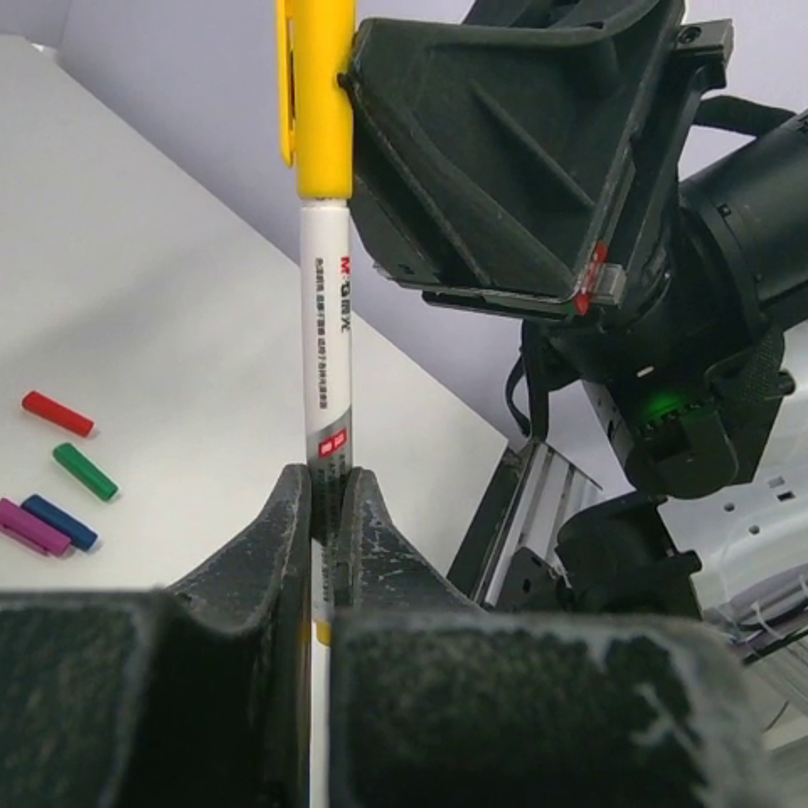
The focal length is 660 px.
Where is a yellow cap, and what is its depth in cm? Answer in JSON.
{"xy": [315, 29], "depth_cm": 11.9}
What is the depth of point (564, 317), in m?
0.182
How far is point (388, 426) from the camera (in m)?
0.599
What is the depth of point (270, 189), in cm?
72.8
